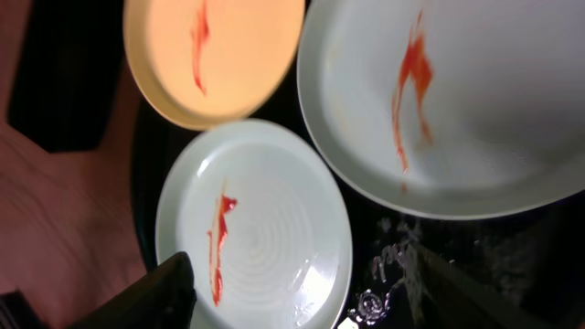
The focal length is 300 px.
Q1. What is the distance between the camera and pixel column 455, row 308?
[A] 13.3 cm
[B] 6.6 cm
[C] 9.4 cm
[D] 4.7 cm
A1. B

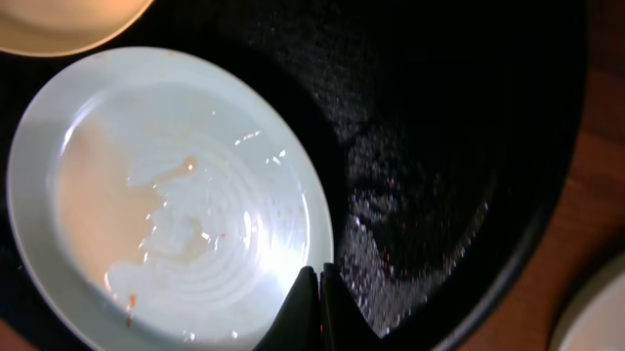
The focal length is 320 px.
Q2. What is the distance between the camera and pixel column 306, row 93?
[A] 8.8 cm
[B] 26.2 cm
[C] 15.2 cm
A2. C

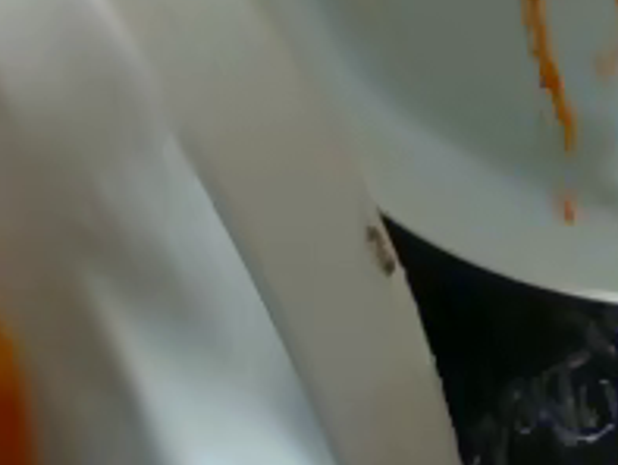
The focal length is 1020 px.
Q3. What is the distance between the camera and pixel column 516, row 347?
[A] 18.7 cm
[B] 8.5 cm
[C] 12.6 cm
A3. A

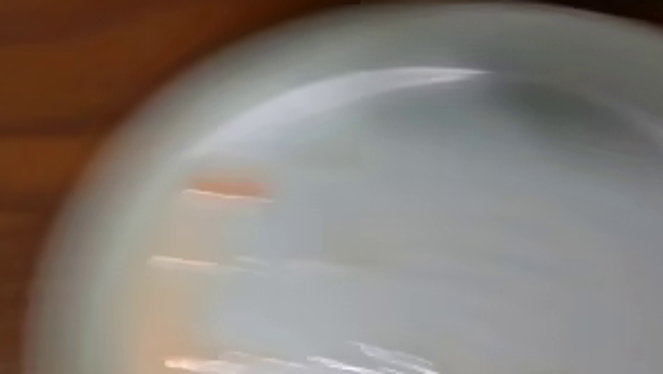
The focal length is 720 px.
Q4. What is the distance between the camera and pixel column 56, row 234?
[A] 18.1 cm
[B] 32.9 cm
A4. A

